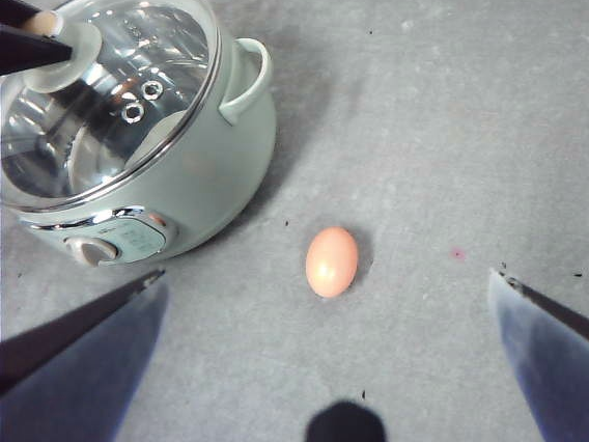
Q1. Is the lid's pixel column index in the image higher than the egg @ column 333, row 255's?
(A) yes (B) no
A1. B

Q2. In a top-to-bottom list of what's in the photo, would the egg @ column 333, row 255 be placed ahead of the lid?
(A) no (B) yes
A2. A

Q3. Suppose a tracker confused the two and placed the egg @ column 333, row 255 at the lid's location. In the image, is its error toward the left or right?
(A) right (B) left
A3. B

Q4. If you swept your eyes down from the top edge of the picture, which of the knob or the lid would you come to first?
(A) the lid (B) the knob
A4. A

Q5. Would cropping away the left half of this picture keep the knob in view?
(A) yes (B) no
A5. B

